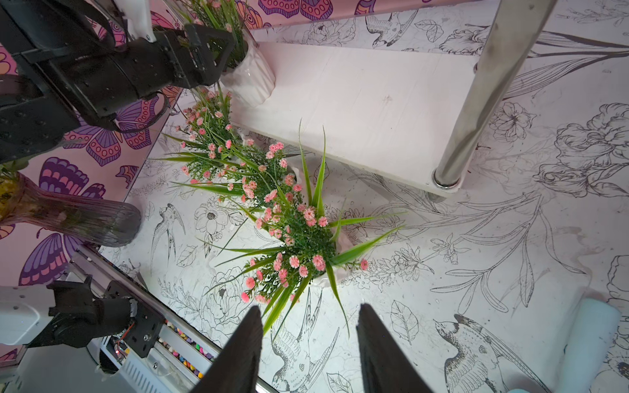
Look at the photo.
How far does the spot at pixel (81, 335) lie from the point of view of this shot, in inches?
14.3 inches
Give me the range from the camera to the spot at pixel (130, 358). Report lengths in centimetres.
43.4 centimetres
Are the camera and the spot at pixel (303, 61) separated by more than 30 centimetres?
yep
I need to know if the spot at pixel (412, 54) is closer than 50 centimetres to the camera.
yep
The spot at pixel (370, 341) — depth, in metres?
0.077 metres
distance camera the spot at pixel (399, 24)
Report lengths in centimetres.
47.2 centimetres
